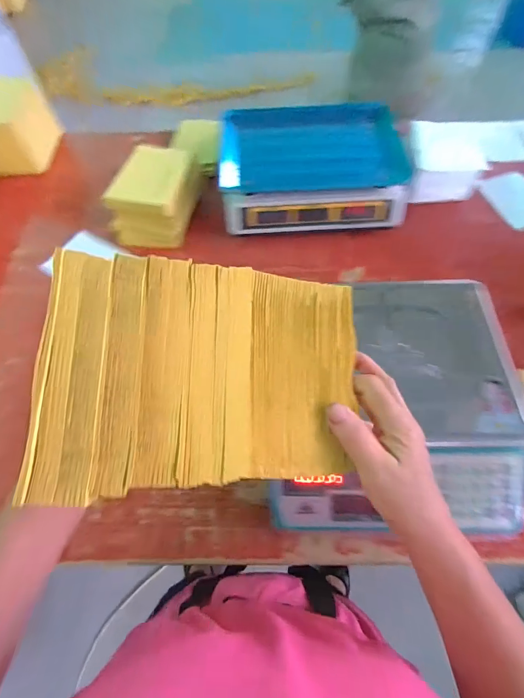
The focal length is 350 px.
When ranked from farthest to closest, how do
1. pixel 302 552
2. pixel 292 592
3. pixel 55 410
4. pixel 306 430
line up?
pixel 302 552 > pixel 292 592 > pixel 306 430 > pixel 55 410

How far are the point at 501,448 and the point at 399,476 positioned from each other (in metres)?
0.222

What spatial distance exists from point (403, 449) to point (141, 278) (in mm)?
234

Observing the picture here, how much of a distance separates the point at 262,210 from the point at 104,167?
1.604 feet

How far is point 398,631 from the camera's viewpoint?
503 millimetres

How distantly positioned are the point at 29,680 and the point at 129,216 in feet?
2.000

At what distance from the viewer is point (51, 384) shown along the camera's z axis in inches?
8.53

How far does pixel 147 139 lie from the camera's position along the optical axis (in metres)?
0.843

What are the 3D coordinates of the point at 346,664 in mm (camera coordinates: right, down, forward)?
(57, 212, 236)

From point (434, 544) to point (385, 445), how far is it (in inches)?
3.02

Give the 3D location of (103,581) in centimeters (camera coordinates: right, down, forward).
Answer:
(-19.0, 27.9, 42.1)

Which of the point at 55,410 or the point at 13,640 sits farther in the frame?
the point at 13,640

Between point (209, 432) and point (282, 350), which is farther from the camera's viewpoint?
point (282, 350)

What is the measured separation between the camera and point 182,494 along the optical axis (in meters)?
0.476

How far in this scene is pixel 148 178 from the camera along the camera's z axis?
2.115 feet

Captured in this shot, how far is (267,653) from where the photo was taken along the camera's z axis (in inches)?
9.14

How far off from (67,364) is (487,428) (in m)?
0.424

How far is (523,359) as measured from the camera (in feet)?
1.913

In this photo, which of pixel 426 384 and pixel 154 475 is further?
pixel 426 384

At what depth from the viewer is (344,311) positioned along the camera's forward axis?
30.9 cm

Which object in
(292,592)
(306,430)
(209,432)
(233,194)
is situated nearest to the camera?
(209,432)

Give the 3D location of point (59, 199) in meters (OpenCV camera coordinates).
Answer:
(-0.432, -0.320, 0.749)

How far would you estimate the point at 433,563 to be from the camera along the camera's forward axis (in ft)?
0.861
